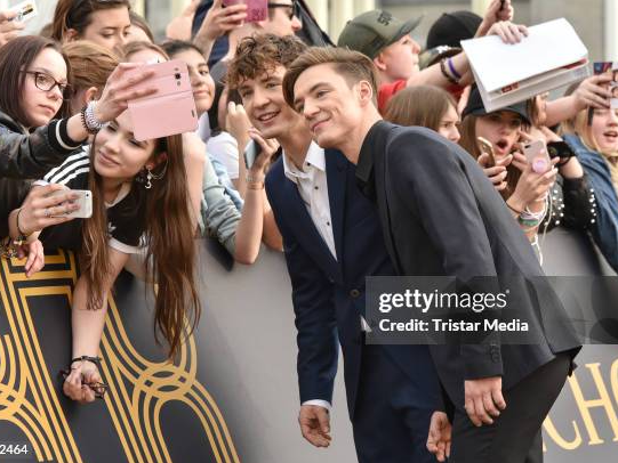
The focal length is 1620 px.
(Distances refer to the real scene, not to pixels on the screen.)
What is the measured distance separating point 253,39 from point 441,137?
1.50 m

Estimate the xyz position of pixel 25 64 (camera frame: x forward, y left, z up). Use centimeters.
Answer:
(601, 105, 62)

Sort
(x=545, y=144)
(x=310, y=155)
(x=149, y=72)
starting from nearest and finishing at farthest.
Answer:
(x=149, y=72)
(x=310, y=155)
(x=545, y=144)

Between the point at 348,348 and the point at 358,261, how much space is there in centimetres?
34

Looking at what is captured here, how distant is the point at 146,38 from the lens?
25.5 ft

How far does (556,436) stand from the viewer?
310 inches

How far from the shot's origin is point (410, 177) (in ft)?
17.5

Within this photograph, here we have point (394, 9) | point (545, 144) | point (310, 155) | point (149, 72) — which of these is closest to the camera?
point (149, 72)

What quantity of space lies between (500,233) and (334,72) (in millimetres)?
982

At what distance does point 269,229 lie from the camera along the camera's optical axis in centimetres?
719

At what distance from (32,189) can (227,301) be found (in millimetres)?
1383

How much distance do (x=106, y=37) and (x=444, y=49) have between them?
173 cm

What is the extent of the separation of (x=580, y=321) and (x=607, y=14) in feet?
48.0

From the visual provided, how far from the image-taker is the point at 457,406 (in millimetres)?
5342

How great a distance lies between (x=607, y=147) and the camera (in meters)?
8.68

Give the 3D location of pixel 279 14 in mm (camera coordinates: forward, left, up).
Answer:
(8422, 154, 1132)

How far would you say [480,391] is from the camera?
518 centimetres

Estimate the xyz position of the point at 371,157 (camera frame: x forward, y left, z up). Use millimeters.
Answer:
(5603, -217, 255)

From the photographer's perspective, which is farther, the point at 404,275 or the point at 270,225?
the point at 270,225

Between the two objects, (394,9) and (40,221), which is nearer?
(40,221)

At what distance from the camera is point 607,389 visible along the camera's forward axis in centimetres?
822

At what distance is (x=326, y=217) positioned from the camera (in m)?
6.11

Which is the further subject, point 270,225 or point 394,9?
point 394,9
